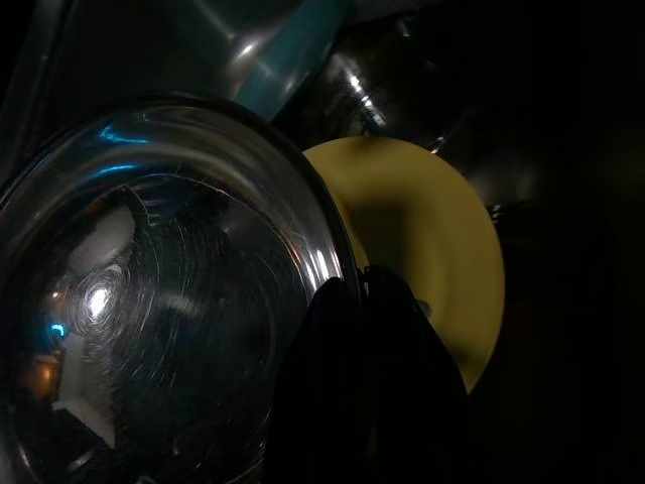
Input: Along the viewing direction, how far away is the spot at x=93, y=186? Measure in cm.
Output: I'd estimate 15.1 cm.
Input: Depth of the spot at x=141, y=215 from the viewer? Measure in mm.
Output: Estimated at 152 mm.
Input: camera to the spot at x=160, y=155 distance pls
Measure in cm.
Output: Depth: 14.4 cm.
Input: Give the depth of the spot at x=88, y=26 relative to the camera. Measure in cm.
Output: Around 38.0 cm.
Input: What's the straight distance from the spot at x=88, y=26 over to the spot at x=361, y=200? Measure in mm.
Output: It's about 320 mm.
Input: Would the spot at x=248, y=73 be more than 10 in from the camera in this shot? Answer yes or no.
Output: Yes
